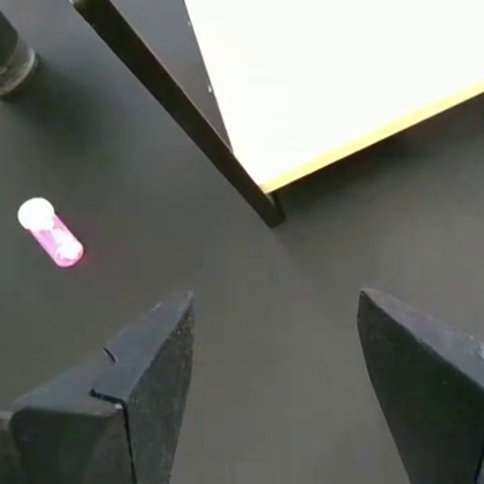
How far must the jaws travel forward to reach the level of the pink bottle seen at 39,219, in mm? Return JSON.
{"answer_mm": 226}
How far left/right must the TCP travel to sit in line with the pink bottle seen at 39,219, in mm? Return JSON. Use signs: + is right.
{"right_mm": -168}
